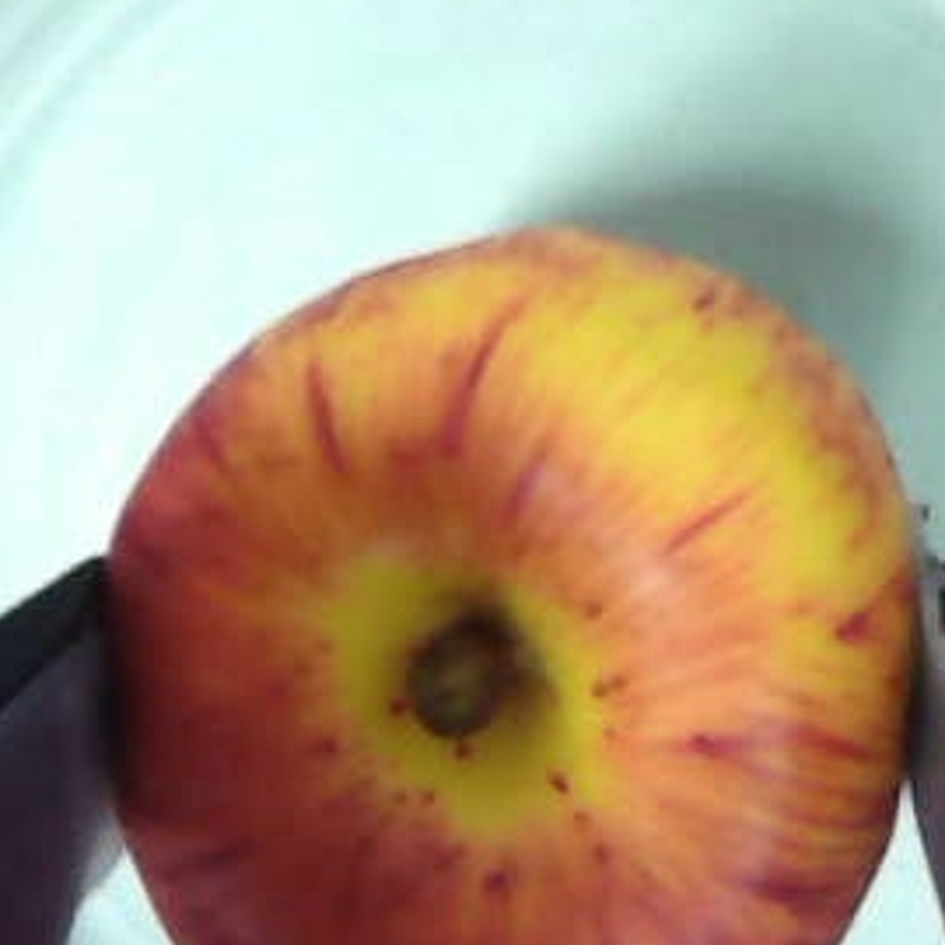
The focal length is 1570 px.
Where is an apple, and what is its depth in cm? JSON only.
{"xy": [516, 568], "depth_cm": 11.3}
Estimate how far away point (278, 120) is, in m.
0.188
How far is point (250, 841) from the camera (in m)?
0.113
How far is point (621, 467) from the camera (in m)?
0.111
